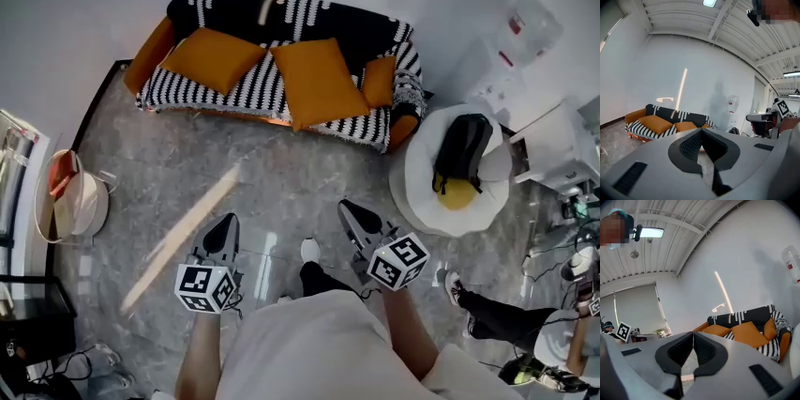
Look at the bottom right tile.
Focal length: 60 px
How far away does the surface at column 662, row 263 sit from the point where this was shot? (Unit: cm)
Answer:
Maybe 149.2 cm.
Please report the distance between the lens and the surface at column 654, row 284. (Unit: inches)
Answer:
That's 71.3 in.
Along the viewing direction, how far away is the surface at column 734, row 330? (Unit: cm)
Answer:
Depth: 78.3 cm.
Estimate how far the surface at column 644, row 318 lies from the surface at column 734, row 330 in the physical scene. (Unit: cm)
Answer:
Best guess: 235.3 cm.
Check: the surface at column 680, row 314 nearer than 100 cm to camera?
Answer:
no
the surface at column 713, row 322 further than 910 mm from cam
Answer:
yes
